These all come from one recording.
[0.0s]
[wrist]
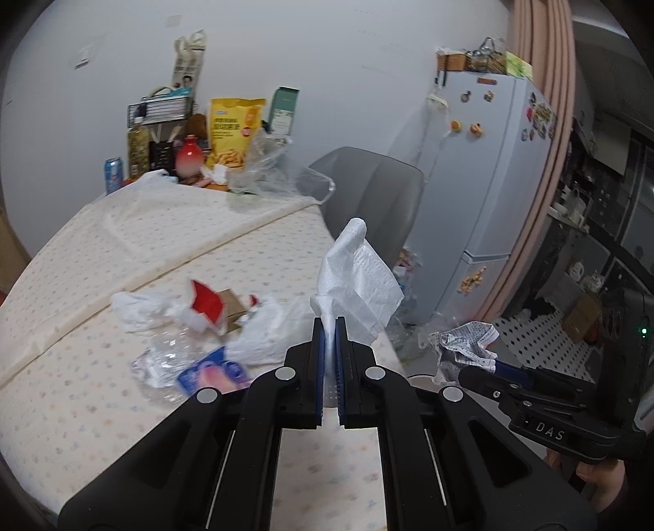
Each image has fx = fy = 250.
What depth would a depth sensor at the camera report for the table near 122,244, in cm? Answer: 35.4
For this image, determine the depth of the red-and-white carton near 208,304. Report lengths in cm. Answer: 25.3
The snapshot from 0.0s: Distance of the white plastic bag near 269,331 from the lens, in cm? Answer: 24.2
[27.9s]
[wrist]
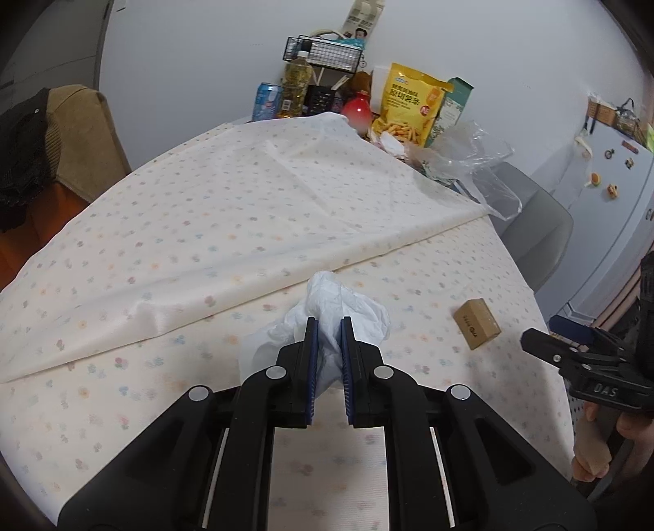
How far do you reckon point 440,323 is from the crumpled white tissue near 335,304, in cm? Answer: 15.4
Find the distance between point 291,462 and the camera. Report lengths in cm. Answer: 11.2
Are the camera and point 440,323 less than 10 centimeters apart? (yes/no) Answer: No
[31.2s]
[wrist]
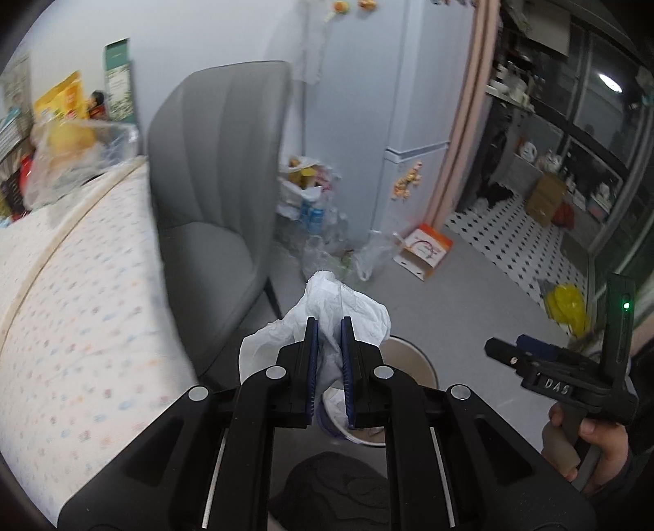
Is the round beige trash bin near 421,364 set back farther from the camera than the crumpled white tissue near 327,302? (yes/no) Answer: Yes
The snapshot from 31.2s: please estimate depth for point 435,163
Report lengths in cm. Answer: 100.5
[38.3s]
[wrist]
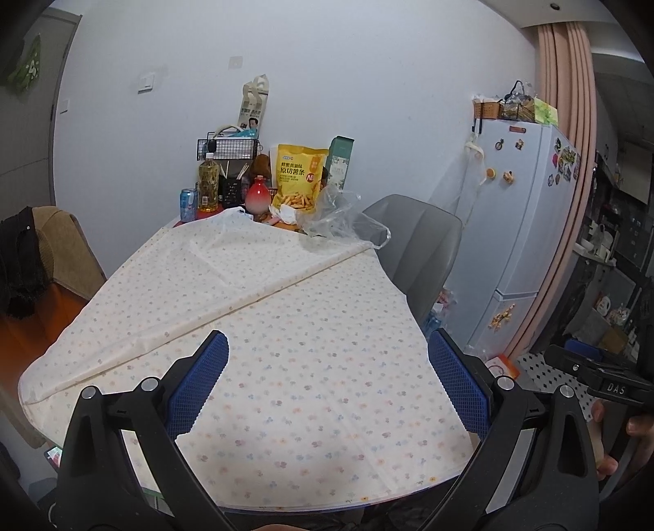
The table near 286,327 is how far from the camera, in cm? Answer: 41.9
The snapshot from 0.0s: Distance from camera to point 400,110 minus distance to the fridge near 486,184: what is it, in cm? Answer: 19.8
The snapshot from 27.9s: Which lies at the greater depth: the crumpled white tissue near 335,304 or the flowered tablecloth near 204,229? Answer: flowered tablecloth
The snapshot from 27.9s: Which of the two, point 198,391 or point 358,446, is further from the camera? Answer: point 358,446
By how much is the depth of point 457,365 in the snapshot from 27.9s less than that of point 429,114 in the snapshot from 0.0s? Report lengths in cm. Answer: 88.7
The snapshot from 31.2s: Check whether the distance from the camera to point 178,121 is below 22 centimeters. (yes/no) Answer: No
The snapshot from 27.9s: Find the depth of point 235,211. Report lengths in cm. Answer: 26.3
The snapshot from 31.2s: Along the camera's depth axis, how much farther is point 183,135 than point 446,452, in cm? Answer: 50.3
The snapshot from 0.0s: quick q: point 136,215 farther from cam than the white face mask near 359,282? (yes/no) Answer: Yes
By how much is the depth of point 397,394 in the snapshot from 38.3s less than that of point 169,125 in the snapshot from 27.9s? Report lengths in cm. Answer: 60.1
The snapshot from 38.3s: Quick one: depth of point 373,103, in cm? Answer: 104.4
